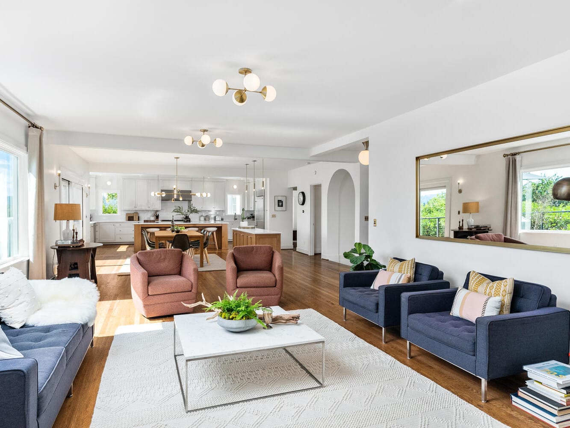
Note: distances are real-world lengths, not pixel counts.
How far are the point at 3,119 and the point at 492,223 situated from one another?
5.33m

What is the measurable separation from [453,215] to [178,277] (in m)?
3.26

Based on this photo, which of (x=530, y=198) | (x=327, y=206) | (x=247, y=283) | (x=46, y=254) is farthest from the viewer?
(x=327, y=206)

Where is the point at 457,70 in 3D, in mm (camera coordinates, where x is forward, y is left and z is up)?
(3250, -1526, 1267)

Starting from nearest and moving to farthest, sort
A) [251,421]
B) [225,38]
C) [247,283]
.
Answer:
[251,421], [225,38], [247,283]

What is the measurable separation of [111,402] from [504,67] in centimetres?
401

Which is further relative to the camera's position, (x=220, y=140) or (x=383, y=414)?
(x=220, y=140)

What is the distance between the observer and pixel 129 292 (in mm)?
5492

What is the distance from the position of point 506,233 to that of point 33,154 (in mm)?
5742

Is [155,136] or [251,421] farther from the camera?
[155,136]

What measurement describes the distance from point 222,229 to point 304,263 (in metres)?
3.66

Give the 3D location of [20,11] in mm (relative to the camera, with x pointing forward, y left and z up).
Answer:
(2277, 1640, 1254)

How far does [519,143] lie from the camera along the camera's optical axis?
10.5 feet

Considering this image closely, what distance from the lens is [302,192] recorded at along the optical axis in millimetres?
10203

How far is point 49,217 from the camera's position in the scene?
5.94 m

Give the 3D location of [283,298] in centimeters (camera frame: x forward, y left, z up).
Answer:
(522, 2, -120)

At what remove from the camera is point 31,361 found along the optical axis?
1750mm

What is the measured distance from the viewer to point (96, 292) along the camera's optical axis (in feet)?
11.1

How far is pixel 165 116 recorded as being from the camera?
482cm

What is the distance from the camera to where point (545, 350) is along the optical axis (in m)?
2.58

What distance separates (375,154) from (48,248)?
17.0ft

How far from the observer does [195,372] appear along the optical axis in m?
2.89
